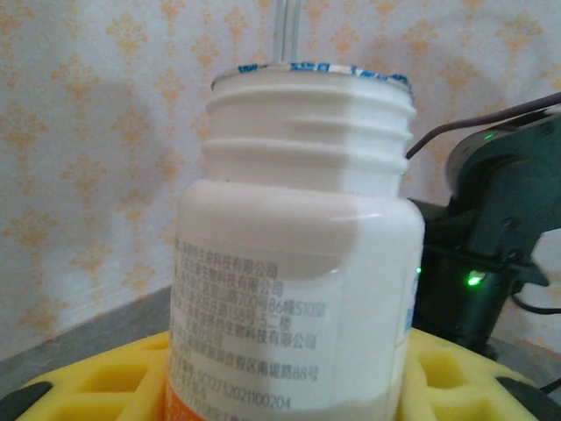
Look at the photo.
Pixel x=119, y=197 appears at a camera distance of 21 inches.
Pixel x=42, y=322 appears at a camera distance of 18 inches.
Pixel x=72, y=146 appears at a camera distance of 18 inches.
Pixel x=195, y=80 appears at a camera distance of 23 inches.
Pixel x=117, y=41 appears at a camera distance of 18 inches.
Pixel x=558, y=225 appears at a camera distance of 7 inches.
